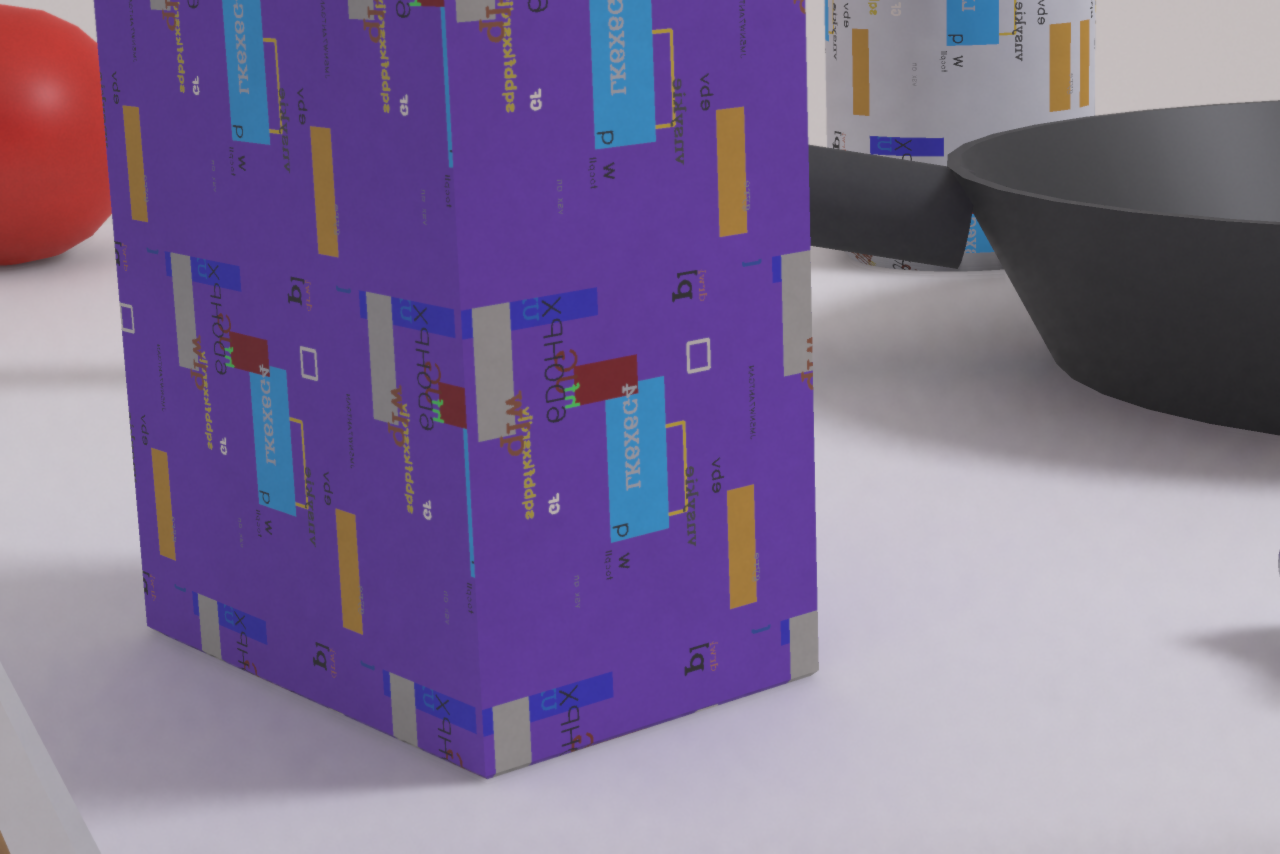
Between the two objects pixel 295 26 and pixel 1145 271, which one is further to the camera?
pixel 1145 271

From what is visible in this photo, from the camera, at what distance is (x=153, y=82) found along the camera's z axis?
0.343m

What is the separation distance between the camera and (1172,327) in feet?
1.546

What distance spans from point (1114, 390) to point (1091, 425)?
23mm

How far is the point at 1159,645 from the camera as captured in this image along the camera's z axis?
35.0 cm

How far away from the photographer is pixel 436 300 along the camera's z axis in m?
0.297

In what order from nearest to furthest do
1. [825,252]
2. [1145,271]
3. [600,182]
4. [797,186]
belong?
[600,182], [797,186], [1145,271], [825,252]

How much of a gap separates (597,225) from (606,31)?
0.024 metres

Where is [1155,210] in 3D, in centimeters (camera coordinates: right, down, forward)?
(13.1, -5.5, 61.8)

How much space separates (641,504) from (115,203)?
3.85 inches

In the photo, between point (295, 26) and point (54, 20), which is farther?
point (54, 20)

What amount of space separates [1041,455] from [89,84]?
362mm

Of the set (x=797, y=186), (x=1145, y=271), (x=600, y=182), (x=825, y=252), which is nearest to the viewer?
(x=600, y=182)

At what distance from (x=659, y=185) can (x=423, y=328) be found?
0.036 m

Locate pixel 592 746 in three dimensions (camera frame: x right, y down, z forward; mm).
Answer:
(-6, 42, 318)

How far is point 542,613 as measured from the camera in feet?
1.013

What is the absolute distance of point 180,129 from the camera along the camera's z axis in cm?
33.9

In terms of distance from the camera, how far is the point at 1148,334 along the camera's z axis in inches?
18.86

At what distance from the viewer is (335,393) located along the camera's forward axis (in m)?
0.319

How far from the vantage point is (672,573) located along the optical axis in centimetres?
32.2

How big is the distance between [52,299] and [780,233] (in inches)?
15.56

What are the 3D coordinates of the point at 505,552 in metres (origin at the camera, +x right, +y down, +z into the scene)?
(-0.017, 0.016, 0.303)
